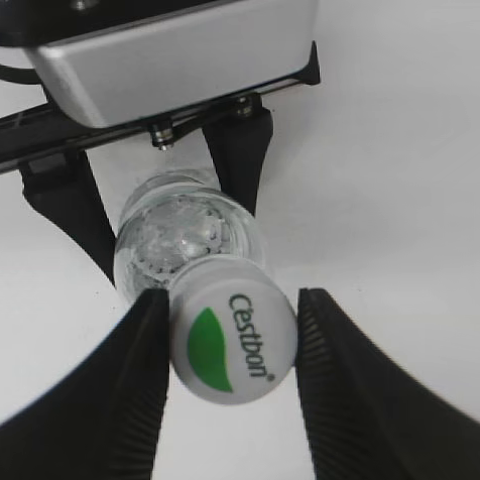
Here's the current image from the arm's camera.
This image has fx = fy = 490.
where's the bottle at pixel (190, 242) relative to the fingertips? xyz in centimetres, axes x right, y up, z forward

(-1.6, 1.9, 4.5)

